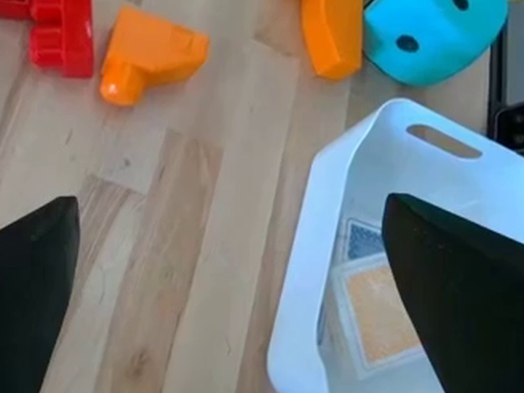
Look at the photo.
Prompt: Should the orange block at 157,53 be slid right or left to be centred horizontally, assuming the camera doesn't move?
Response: Right

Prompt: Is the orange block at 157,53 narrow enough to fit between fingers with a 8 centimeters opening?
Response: Yes

